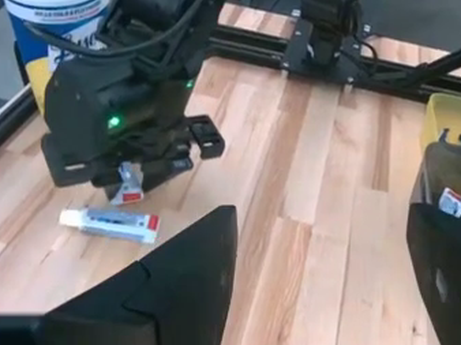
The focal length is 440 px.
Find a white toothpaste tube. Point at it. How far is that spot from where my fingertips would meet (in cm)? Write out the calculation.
Where the fingertips would meet: pixel (328, 215), depth ~ 11.0 cm
White toothpaste tube: pixel (111, 222), depth ~ 48.1 cm
Forward = object depth - fingertip depth = 48.1 - 11.0 = 37.1 cm
Right of the fingertips ~ -20.3 cm
Down from the fingertips ~ 7.4 cm
Distance = sqrt(forward**2 + right**2 + down**2) = sqrt(37.1**2 + (-20.3)**2 + 7.4**2) = 42.9 cm
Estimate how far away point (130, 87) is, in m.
0.345
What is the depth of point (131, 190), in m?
0.480
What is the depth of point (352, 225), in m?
0.533
